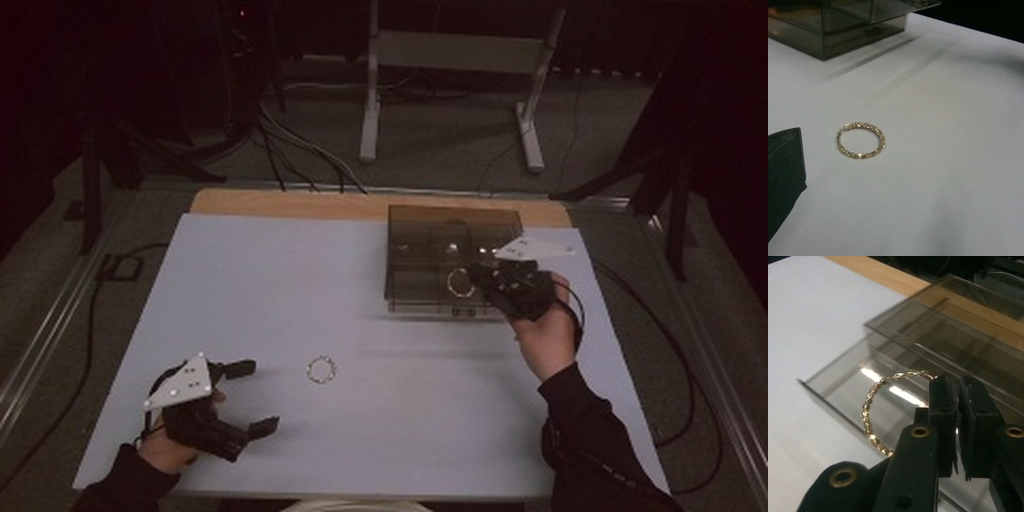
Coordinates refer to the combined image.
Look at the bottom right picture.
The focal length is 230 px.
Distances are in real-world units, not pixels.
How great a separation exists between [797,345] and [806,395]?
0.314 feet

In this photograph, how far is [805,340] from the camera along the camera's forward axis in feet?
1.179

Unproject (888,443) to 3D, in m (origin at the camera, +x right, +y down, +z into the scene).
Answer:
(-0.007, 0.063, 0.249)

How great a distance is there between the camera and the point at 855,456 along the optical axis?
24.3cm

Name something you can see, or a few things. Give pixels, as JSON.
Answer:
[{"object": "gold ring", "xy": [879, 397]}]

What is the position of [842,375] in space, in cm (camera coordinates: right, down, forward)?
(-6.8, -1.2, 31.3)

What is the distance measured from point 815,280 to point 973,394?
0.468m

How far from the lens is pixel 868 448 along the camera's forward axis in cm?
24.7

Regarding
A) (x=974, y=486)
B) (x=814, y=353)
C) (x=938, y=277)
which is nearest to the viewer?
(x=974, y=486)

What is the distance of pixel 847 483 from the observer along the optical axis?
5.8 cm

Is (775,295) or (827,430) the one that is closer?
(827,430)

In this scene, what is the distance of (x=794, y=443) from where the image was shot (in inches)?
10.19

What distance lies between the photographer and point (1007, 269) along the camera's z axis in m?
1.635

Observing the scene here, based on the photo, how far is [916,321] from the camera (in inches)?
10.22

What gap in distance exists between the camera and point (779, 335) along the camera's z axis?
37.0 cm

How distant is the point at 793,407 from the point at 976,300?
0.248 meters

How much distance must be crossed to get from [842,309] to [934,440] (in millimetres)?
377

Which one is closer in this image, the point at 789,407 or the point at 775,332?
the point at 789,407
